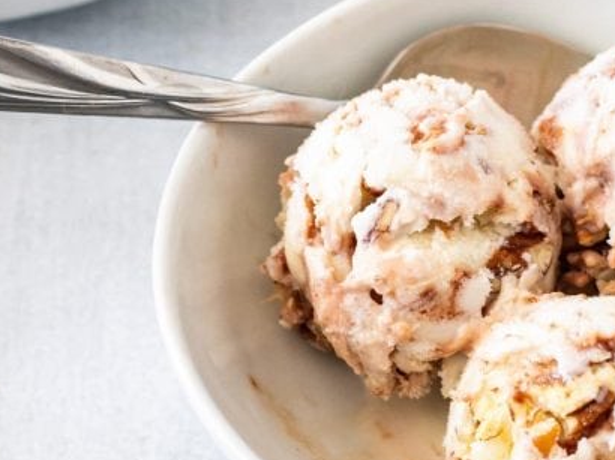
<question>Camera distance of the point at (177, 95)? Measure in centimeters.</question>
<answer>around 36.1 cm</answer>
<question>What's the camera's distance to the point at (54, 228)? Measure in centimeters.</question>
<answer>around 40.0 cm</answer>
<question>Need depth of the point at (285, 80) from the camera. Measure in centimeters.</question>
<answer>around 37.6 cm</answer>
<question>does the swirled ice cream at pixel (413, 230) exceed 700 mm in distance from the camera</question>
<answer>no</answer>
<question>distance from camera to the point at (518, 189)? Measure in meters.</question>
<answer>around 0.354 m</answer>
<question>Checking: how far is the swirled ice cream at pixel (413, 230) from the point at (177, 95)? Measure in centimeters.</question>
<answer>around 4.5 cm</answer>
